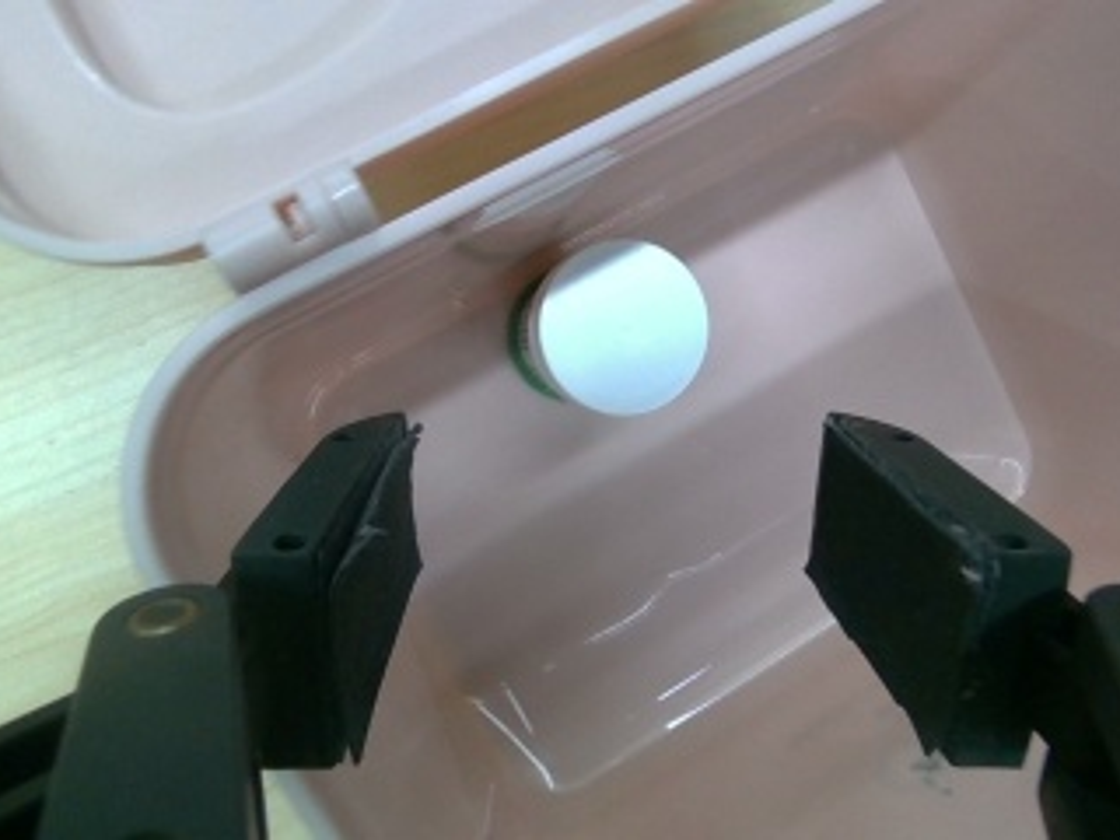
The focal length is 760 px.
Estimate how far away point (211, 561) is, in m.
0.10
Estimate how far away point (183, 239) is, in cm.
9.1
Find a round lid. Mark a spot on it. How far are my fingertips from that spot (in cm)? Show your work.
Where the fingertips would meet: pixel (607, 470), depth ~ 11.4 cm
Round lid: pixel (621, 306), depth ~ 17.0 cm
Ahead = object depth - fingertip depth = 17.0 - 11.4 = 5.6 cm
Right of the fingertips ~ 0.8 cm
Down from the fingertips ~ -3.3 cm
Straight-line distance = sqrt(ahead**2 + right**2 + down**2) = sqrt(5.6**2 + 0.8**2 + (-3.3)**2) = 6.5 cm
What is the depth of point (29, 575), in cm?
20.4
